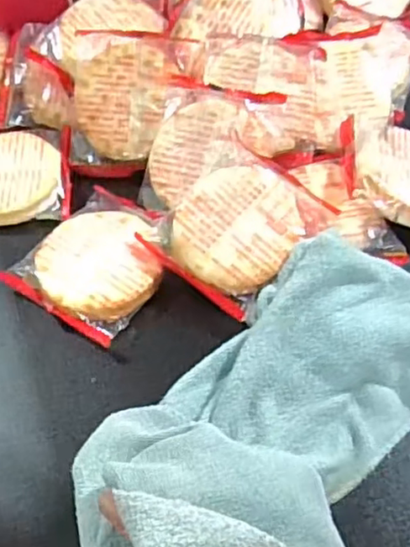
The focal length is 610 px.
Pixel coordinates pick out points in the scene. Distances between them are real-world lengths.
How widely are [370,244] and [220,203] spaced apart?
0.100m

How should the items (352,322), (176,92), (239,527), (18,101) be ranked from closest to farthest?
(239,527) → (352,322) → (176,92) → (18,101)

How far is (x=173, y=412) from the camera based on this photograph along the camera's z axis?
328 mm

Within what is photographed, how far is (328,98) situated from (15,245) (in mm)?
244

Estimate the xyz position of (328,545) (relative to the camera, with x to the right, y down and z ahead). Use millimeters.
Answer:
(52, 114, 247)

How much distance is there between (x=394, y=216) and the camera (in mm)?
401

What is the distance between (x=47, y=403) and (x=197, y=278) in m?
0.118

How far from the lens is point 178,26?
18.33 inches

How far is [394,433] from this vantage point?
0.336m

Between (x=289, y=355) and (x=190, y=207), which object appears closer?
(x=289, y=355)

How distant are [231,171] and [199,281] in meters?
0.074

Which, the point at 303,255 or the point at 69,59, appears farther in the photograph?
the point at 69,59

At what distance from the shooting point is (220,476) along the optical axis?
25.2 cm

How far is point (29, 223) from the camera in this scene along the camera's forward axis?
43.8 cm

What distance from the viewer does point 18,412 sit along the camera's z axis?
35.9 centimetres

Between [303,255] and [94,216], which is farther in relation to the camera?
[94,216]

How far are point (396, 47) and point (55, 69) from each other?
25.9cm

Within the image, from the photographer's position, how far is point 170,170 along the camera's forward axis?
0.422m

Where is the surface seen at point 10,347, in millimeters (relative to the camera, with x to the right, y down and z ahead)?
(-122, 47, 384)

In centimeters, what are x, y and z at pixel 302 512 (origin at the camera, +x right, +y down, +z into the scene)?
(4.1, 10.2, 25.3)

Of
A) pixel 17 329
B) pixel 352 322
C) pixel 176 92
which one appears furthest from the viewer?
pixel 176 92

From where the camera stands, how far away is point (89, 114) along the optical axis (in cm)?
44.8

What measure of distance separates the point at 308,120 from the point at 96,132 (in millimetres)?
149
